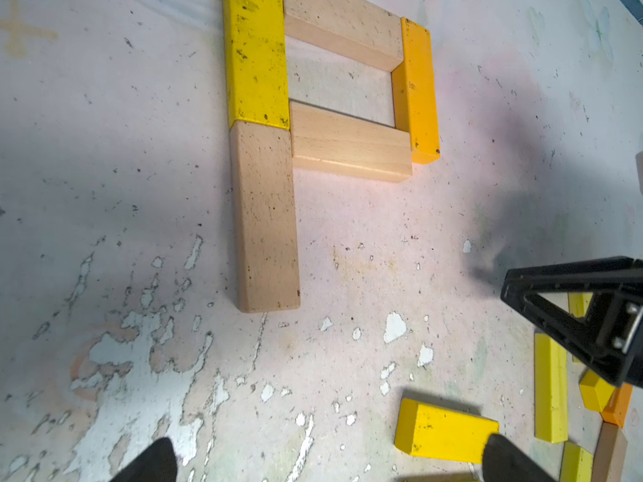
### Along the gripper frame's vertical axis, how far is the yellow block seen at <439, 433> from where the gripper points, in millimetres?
97 millimetres down

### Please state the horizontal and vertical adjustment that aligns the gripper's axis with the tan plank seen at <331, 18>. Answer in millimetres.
1 millimetre right; 125 millimetres up

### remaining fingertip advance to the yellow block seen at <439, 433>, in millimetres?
73 millimetres

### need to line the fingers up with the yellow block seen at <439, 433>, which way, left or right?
right

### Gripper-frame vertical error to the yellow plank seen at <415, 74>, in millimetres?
99 millimetres up

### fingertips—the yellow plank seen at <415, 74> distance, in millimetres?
222 millimetres

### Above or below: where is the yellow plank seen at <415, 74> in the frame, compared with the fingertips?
above

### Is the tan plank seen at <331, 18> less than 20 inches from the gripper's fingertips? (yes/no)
yes

